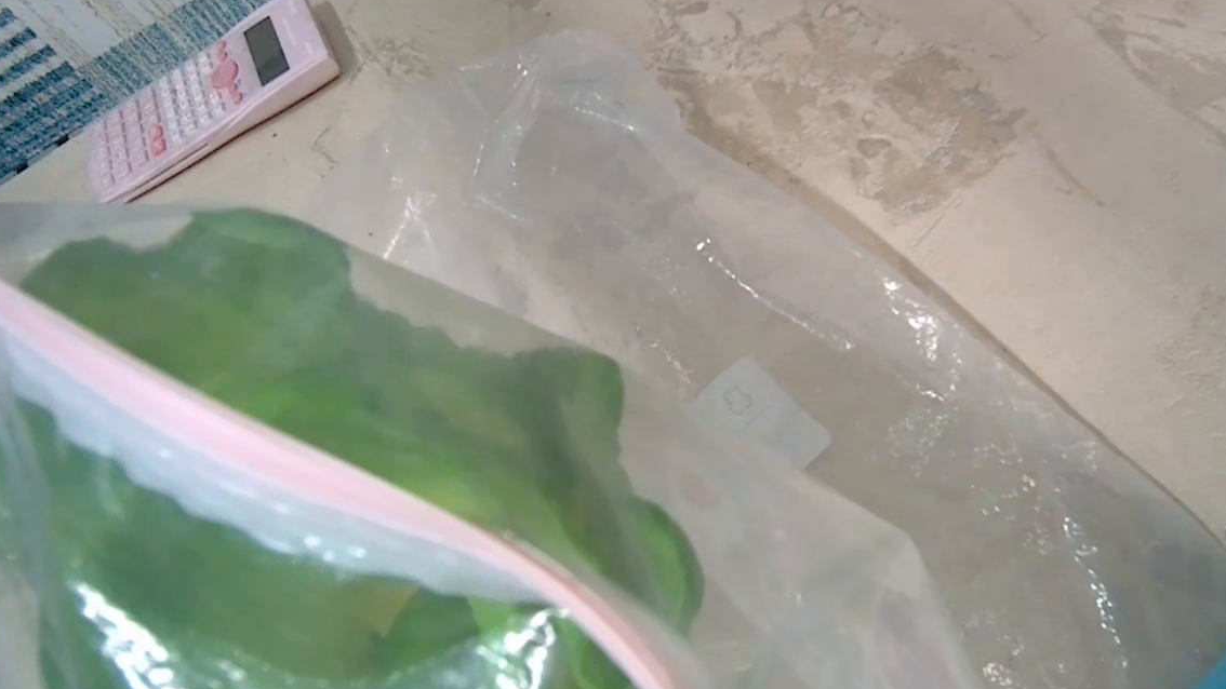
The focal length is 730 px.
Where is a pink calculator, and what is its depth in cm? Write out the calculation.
Position in the image: (267, 63)
Opposite edges: (88, 171), (318, 29)
Size in the image = sqrt((318 - 88)**2 + (171 - 29)**2) = 270 px
Actual size ~ 15.6 cm
Depth = focal length * actual size / size in the image = 730 * 15.6 / 270 = 42.2 cm
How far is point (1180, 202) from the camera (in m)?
0.295
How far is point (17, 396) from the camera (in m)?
0.101
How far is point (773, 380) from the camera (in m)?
0.291
